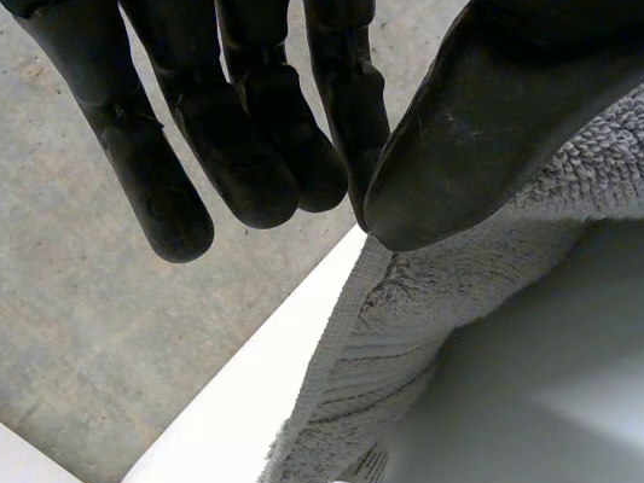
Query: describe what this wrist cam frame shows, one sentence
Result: A black robotic hand is at the edge of a grey towel that lies over a smooth white surface, with a concrete floor below.
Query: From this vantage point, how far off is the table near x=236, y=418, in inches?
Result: About 17.9 inches
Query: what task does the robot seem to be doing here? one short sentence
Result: It seems to be handling a towel by its edge.
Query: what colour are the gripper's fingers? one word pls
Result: Black
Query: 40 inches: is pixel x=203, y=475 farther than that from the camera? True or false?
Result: False
